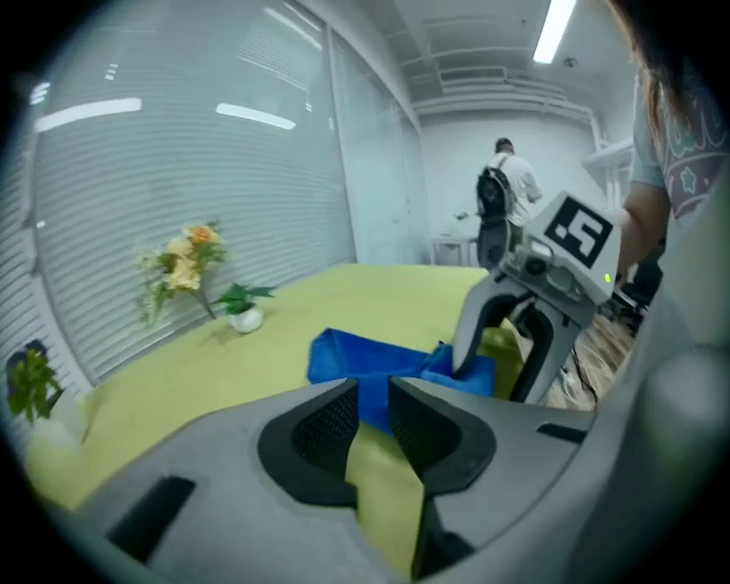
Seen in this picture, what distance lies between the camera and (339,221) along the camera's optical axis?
0.778m

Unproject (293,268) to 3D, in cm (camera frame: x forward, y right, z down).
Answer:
(58.9, -27.8, -8.3)

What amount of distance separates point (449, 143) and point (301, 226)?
2.864m

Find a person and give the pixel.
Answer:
(501, 194)

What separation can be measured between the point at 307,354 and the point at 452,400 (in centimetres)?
20.7

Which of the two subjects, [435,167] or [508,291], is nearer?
[508,291]

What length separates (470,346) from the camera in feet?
0.448

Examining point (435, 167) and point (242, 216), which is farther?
point (435, 167)

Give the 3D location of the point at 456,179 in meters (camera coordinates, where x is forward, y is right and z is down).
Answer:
(2.160, 1.292, -1.681)

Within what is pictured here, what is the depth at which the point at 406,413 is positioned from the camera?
0.081m

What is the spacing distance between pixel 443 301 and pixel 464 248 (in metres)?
2.165

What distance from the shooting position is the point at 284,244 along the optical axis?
544 millimetres

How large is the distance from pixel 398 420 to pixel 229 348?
0.296m

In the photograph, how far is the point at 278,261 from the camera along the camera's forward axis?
533 millimetres

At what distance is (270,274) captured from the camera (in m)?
0.511

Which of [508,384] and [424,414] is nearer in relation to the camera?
[424,414]

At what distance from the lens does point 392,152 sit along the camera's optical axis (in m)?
1.271

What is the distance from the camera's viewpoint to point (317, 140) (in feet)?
1.907
